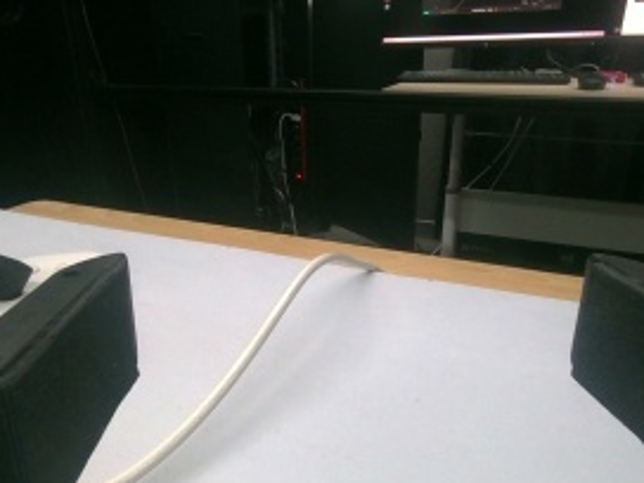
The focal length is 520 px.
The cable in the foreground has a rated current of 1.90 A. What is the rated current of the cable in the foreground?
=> The rated current of the cable is 1.90 A.
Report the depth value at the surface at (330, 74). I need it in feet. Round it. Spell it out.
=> Seven feet
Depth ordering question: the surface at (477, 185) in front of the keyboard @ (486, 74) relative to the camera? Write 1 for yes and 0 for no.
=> 0
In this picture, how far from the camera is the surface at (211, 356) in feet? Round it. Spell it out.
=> One foot
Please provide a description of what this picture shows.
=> The picture shows a white cable running across a pale, wood-edged tabletop between two dark gripper fingers, with a desk holding a keyboard and a screen in the dim background.
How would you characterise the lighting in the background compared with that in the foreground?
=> The background is considerably darker than the foreground.
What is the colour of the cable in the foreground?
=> The cable in the foreground is white.
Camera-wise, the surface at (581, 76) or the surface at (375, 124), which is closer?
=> The surface at (581, 76)
